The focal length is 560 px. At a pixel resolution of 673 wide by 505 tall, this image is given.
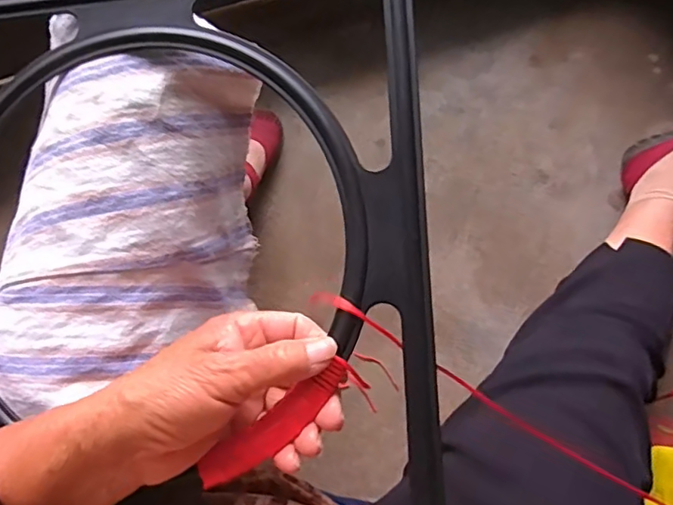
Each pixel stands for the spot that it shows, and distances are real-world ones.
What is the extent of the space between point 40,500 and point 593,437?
1.391 feet

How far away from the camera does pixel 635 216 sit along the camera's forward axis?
75.7 centimetres

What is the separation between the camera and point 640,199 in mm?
786

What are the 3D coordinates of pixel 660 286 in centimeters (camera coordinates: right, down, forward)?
(37.1, 3.9, 68.7)

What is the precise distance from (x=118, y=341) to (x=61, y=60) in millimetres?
178

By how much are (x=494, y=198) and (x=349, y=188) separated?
2.028 feet

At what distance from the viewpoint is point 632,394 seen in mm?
505

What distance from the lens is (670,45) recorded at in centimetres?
97.1

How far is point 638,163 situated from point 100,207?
2.562ft

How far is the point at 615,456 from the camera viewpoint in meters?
0.486

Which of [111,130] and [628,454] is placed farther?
[628,454]

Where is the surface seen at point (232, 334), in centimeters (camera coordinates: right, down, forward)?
(-5.8, 4.5, 30.5)

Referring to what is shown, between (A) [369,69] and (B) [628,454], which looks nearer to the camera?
(B) [628,454]

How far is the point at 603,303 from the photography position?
0.644 metres

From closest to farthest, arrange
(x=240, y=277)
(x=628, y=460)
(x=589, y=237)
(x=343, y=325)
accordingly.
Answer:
(x=343, y=325)
(x=240, y=277)
(x=628, y=460)
(x=589, y=237)

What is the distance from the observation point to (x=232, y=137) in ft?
1.275

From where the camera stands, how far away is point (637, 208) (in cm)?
77.5

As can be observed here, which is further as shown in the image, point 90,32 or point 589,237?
point 589,237

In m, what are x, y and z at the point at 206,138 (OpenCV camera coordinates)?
(-0.086, -0.074, 0.358)

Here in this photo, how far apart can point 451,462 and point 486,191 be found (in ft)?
1.727

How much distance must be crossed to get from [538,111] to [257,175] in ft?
1.525

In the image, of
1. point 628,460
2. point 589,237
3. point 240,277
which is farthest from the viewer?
point 589,237

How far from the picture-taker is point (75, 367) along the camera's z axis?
0.310 m
